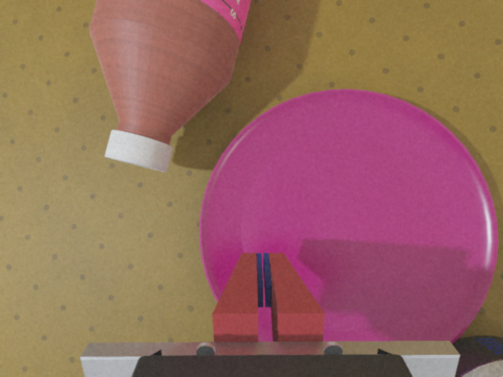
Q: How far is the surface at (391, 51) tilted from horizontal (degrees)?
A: 0 degrees
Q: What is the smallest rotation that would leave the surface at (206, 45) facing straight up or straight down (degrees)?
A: 51 degrees
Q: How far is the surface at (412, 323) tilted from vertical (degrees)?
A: 73 degrees
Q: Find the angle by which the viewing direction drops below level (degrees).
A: 83 degrees
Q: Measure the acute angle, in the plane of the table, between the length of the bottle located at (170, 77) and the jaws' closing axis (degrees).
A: 76 degrees
